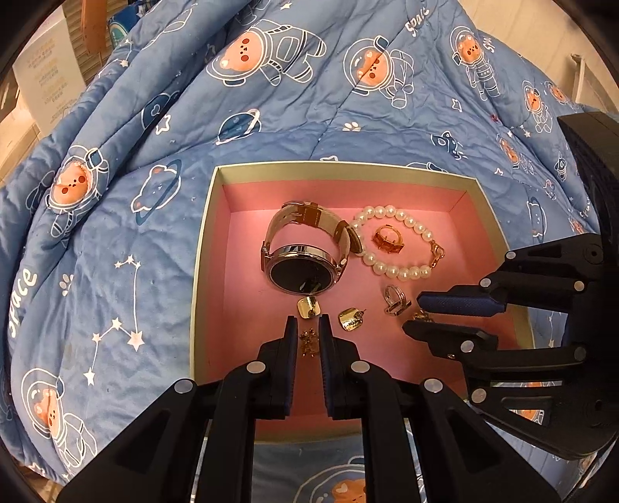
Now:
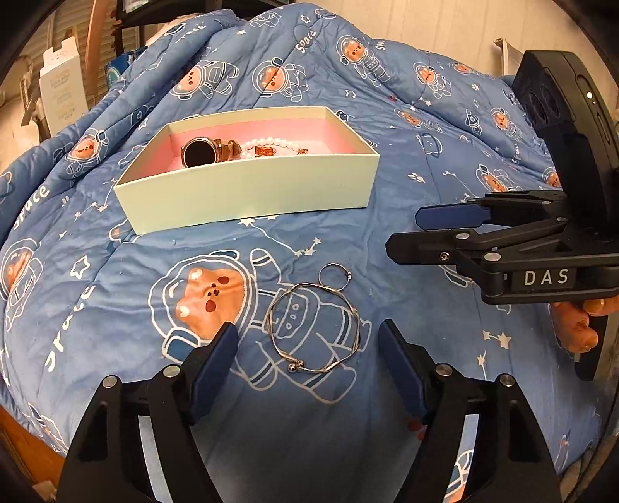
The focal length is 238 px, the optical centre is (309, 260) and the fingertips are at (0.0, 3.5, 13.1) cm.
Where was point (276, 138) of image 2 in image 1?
[399, 209]
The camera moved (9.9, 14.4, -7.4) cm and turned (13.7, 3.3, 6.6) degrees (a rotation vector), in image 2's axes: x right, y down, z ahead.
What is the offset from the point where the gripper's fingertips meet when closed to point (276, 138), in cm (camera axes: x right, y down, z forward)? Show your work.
Match in image 1: (399, 209)
Lens distortion: too large to triangulate
Depth by eye ≈ 26.0 cm
Right of the camera ≈ -4.0 cm
Down from the camera ≈ -14.9 cm
From the fingertips = (right, down, depth) - fingertips = (-4.0, -14.9, 26.0) - (0.0, 3.5, 13.1) = (-4.0, -18.4, 12.9) cm
Between the fingers? no
